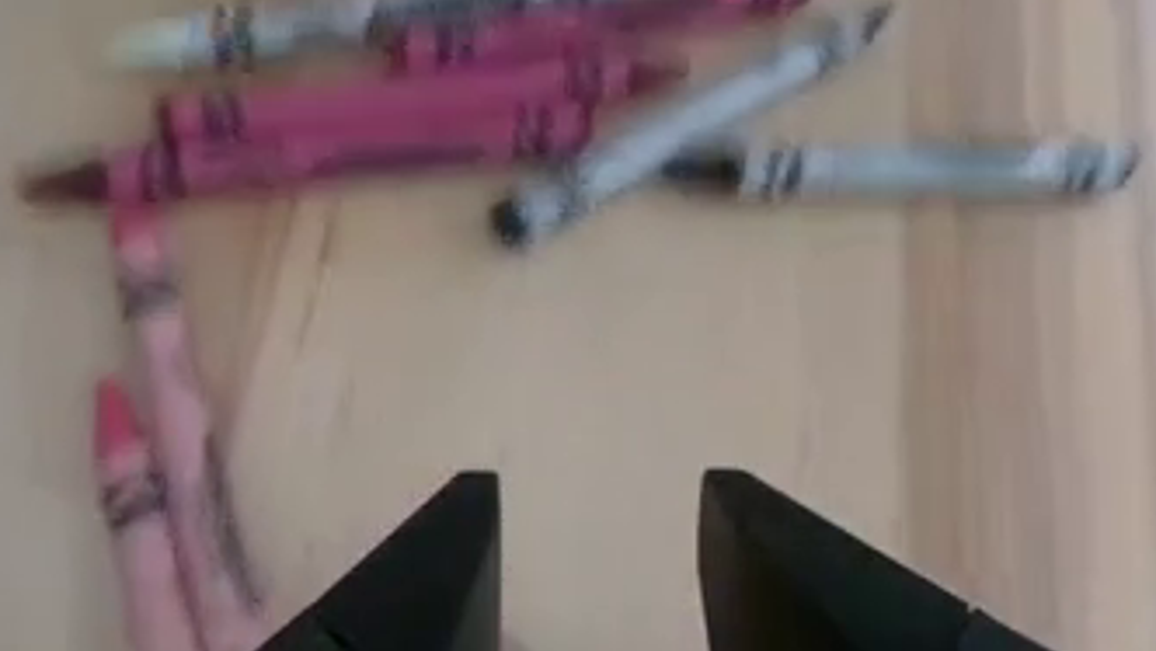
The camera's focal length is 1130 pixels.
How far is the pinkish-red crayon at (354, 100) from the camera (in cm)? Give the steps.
Actual size ~ 9.0 cm
Edge pixels: (162, 124), (677, 61)
Apparent size = sqrt((677 - 162)**2 + (124 - 61)**2) = 519 px
Distance = focal length * actual size / apparent size = 1130 * 9.0 / 519 = 19.6 cm
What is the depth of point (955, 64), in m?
0.219
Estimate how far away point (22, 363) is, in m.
0.169
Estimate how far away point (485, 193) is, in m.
0.192
